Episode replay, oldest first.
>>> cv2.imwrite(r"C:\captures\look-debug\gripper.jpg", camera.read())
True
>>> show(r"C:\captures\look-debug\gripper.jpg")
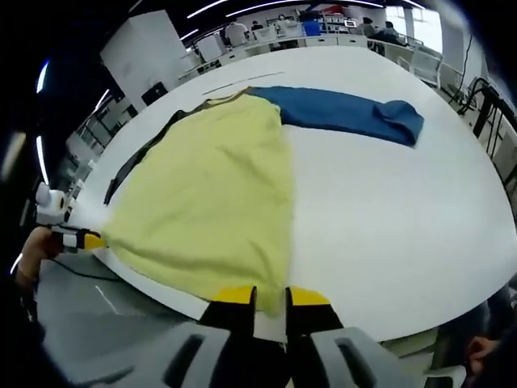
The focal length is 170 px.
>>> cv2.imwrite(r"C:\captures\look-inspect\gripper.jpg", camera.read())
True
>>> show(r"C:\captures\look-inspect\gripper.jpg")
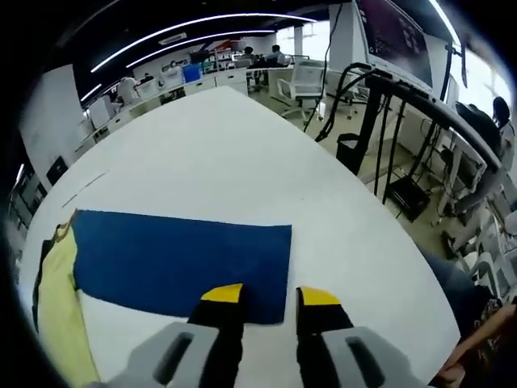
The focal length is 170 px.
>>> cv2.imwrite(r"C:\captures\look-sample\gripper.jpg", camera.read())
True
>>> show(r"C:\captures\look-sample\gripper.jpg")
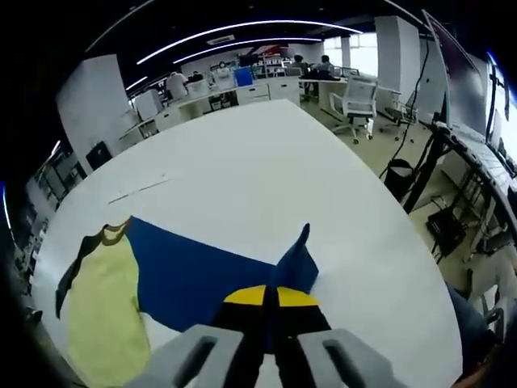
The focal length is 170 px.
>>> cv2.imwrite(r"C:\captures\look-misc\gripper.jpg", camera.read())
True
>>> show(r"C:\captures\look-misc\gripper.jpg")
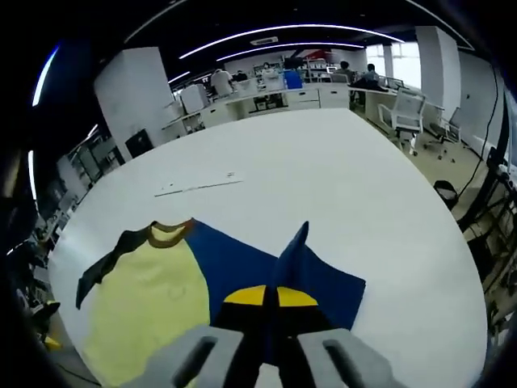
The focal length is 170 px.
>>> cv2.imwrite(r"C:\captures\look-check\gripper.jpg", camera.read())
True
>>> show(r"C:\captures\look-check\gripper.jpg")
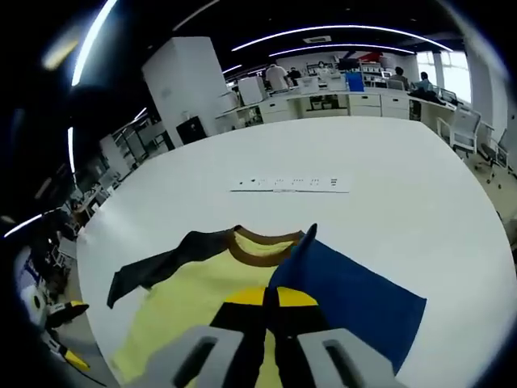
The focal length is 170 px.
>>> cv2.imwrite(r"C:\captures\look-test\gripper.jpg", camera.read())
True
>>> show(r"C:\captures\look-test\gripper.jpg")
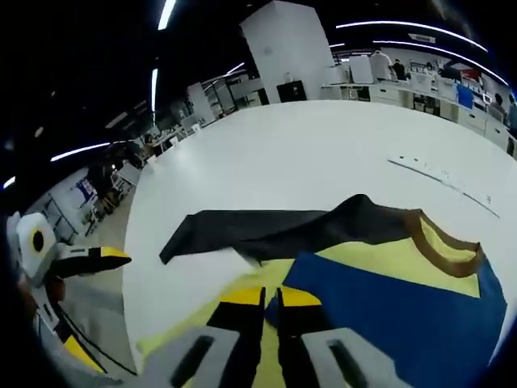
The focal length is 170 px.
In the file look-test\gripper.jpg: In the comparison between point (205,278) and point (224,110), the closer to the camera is point (205,278).
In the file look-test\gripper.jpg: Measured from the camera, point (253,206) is 28.7 centimetres away.
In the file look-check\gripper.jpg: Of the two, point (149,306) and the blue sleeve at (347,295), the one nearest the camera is the blue sleeve at (347,295).
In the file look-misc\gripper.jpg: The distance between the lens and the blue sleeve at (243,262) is 23.1 centimetres.
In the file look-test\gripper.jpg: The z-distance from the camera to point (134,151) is 349.8 centimetres.
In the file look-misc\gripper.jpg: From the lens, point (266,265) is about 22.3 centimetres away.
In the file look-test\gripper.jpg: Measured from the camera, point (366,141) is 34.8 centimetres away.
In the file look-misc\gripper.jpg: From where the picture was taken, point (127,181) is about 67.0 centimetres away.
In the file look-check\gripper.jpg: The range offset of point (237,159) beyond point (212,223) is 24.1 centimetres.
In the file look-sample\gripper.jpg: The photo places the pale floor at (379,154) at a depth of 175.4 centimetres.
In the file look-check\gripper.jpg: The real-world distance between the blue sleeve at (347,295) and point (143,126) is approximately 658.3 centimetres.
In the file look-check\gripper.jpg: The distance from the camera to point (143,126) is 419.3 centimetres.
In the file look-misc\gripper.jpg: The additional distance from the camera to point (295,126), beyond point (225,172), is 16.1 centimetres.
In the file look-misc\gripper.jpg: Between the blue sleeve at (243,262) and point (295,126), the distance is 55.7 centimetres.
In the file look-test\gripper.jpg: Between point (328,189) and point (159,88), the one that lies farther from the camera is point (159,88).
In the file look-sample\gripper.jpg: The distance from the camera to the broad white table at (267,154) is 39.6 centimetres.
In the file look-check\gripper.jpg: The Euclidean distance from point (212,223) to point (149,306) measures 22.7 centimetres.
